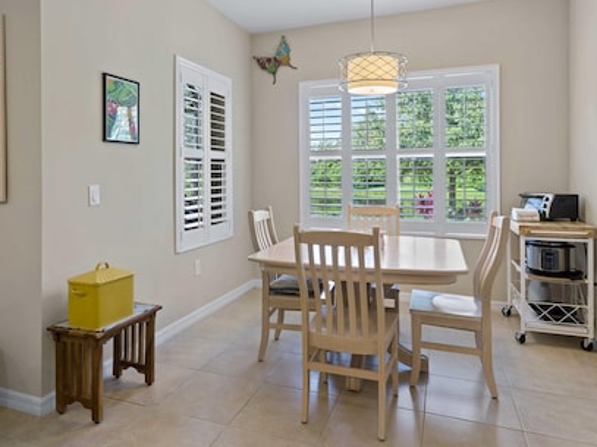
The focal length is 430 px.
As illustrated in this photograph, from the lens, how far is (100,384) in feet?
7.20

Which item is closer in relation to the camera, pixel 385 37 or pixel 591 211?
pixel 591 211

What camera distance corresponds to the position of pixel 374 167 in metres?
4.27

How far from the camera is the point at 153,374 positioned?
2.61 meters

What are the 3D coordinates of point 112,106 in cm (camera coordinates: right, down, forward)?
(-117, -74, 257)

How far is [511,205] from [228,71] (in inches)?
115

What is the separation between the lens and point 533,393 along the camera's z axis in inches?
102

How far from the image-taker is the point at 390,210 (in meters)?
3.62

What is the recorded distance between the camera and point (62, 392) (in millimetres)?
2276

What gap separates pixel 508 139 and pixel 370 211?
1.40m

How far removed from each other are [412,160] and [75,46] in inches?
120

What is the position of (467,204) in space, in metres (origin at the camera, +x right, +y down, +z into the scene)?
(1.56, -0.20, 4.03)

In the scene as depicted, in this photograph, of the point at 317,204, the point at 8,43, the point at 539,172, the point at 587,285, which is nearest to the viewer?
the point at 8,43

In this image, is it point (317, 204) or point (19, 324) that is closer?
point (19, 324)

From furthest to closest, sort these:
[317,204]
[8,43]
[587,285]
[317,204], [587,285], [8,43]

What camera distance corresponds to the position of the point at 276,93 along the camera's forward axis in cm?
448

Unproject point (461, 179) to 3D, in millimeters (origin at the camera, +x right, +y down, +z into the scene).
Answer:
(1516, -432, 4021)

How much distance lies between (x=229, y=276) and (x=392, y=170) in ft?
6.26

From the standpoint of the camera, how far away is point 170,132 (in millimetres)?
3198

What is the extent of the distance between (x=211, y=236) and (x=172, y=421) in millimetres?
1829

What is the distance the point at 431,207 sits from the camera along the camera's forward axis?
4.12m

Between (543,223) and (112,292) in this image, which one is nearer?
(112,292)

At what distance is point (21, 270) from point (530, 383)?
116 inches
